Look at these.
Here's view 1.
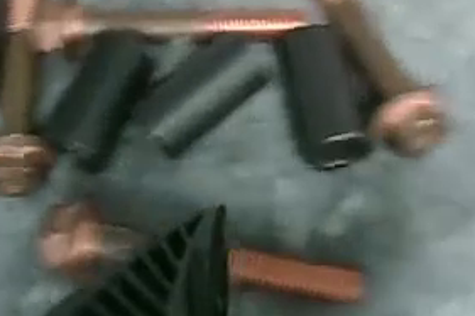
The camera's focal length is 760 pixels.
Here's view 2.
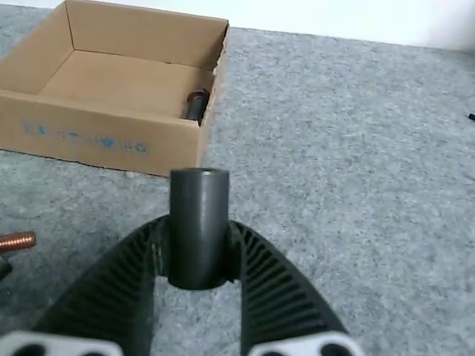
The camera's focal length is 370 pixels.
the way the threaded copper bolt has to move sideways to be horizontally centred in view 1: right.
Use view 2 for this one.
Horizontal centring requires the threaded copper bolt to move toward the right.
